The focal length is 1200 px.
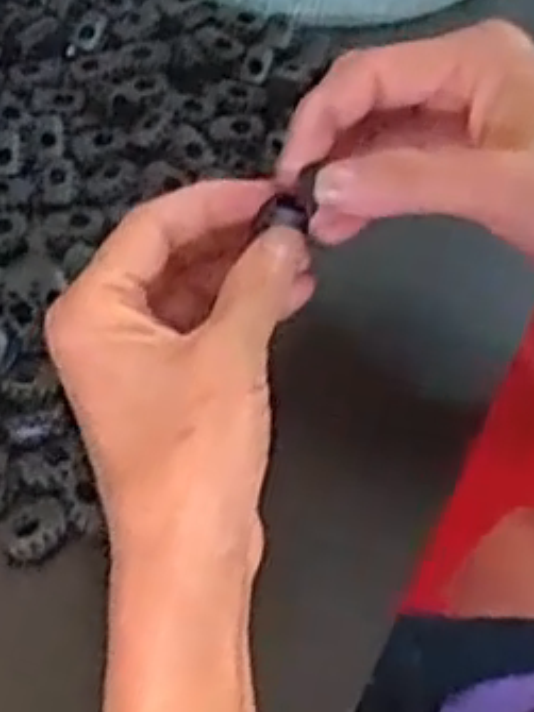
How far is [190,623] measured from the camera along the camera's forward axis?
0.317 metres

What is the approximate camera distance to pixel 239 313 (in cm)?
35.0

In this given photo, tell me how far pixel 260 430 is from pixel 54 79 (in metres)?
0.207

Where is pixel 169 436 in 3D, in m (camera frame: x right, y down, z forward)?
(-0.027, 0.021, 0.329)

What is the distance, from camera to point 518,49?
0.362m

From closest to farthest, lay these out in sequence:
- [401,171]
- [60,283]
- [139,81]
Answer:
[401,171]
[60,283]
[139,81]

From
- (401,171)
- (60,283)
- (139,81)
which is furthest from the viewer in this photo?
(139,81)

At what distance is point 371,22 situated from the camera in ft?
1.682

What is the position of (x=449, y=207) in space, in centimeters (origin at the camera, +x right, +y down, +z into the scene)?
(5.5, -4.5, 36.2)

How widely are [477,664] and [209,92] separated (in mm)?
272

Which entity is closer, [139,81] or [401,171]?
[401,171]

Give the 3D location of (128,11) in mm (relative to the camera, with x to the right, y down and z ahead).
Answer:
(-59, -147, 497)

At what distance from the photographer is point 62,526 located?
1.265ft

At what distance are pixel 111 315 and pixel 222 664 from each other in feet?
0.324

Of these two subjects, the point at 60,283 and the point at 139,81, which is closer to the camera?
the point at 60,283

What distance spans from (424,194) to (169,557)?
0.130m

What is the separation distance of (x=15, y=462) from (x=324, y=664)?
0.626 ft

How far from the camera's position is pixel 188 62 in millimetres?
486

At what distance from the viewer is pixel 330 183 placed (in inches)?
14.43

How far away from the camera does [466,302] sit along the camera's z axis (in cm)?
52.6

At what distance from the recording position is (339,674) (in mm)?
523

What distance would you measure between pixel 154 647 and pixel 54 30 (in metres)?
0.276
